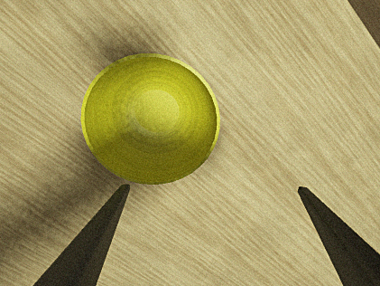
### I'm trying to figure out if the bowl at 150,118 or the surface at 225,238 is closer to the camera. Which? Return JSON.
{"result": "bowl at 150,118"}

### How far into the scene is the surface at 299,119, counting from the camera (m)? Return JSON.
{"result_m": 0.282}

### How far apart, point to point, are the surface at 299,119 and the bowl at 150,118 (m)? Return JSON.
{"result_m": 0.185}

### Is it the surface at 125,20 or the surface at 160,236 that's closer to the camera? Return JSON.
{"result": "surface at 125,20"}

